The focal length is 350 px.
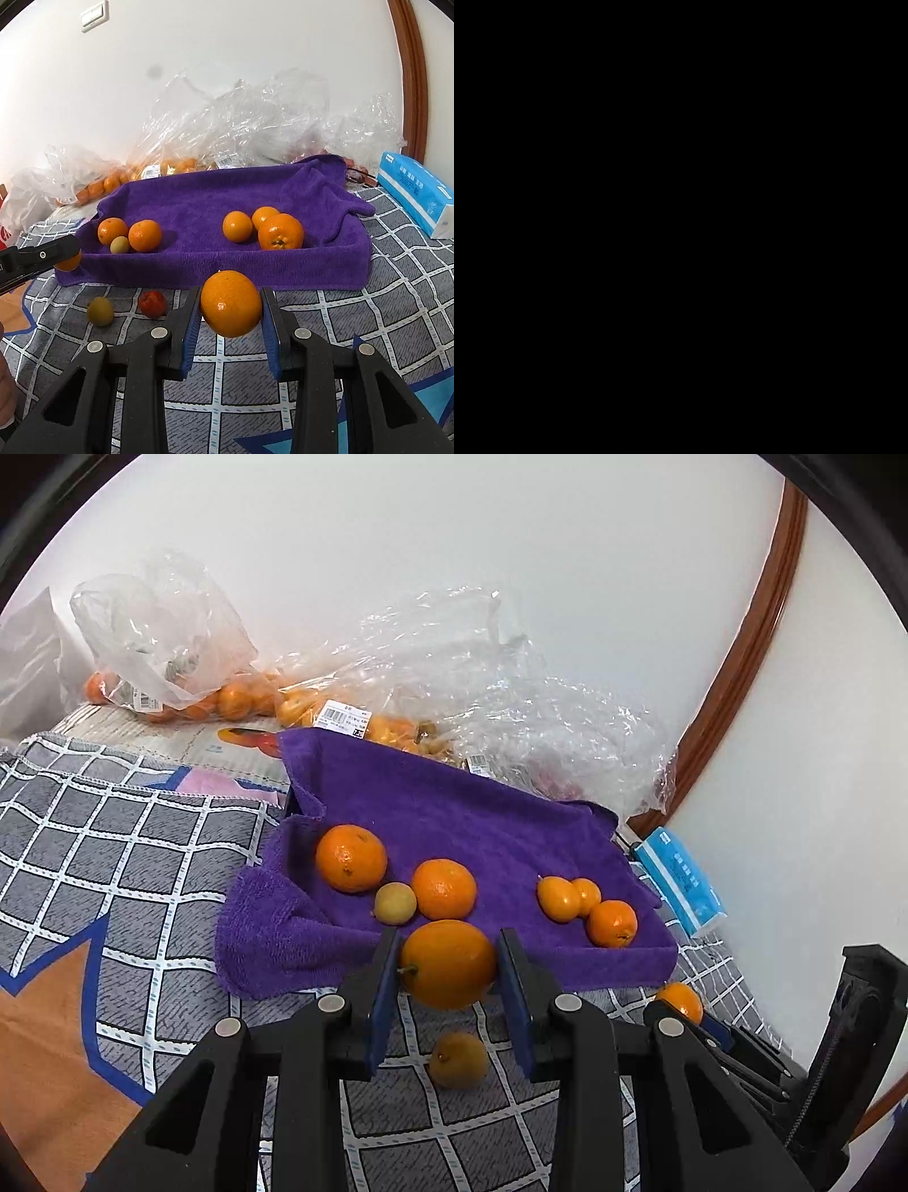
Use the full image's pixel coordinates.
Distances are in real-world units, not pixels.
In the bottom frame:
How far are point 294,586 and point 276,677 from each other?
4.63 inches

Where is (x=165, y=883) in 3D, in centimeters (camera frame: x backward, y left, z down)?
(-14.0, 15.0, 1.9)

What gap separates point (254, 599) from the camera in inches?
11.27

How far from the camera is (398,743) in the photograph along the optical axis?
344 millimetres

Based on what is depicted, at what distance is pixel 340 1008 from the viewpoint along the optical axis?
0.074 meters

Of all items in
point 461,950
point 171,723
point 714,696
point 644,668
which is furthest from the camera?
point 714,696

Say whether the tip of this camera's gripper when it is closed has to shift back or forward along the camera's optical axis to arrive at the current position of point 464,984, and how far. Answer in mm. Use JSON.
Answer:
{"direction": "back", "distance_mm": 25}

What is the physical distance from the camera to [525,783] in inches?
16.04

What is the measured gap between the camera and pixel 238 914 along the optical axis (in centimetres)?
11.8

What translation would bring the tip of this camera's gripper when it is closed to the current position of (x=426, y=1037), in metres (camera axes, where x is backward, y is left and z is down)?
(-0.022, 0.010, 0.058)

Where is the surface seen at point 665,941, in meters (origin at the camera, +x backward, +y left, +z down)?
(-0.271, -0.202, 0.087)

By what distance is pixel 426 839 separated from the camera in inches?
10.93

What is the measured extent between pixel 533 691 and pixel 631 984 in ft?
1.059

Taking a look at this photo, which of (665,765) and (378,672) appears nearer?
(378,672)

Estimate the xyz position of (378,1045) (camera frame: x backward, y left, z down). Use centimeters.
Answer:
(-7.4, 1.6, 4.8)

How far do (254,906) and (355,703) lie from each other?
279 millimetres

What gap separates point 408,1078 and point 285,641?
17.42 inches

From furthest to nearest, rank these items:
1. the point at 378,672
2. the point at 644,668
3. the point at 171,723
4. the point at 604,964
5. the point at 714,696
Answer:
the point at 714,696, the point at 644,668, the point at 378,672, the point at 171,723, the point at 604,964

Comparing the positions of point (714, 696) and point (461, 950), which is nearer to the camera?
point (461, 950)

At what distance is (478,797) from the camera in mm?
346

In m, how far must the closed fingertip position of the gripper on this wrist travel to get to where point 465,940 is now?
0.023

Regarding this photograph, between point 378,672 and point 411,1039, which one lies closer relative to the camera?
point 411,1039

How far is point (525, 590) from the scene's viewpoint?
361mm

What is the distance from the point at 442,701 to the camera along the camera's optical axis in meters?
0.372

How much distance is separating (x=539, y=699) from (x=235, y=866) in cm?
35.0

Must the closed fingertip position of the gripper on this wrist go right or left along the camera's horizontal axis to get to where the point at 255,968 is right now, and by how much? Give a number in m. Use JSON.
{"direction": "left", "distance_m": 0.079}

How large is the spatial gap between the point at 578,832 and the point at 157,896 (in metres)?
0.389
